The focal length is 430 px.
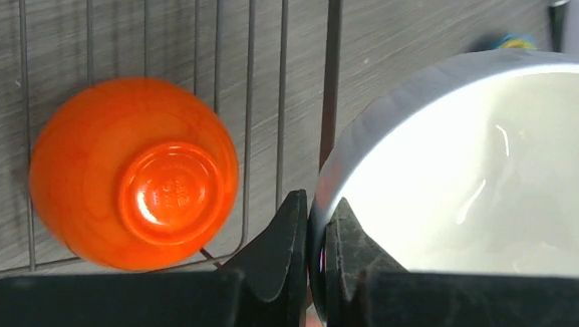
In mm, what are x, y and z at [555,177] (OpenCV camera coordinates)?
(101, 5, 158)

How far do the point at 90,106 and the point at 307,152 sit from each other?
0.19 metres

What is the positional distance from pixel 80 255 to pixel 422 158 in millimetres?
176

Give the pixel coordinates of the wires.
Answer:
(90,4)

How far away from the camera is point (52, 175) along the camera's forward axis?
21.4cm

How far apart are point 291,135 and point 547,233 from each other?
223mm

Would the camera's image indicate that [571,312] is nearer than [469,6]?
Yes

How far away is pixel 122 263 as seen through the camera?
226 mm

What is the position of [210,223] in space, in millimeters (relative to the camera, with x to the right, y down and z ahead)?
(-42, 31, 235)

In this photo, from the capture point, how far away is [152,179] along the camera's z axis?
0.692 ft

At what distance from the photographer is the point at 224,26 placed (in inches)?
12.09

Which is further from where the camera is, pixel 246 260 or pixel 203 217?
pixel 203 217

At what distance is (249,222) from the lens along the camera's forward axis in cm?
34.7

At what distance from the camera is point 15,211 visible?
0.25 metres

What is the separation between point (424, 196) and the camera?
0.17 m

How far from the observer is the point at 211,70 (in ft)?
1.01

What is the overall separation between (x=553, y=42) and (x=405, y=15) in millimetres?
347

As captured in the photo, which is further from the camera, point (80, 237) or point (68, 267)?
point (68, 267)
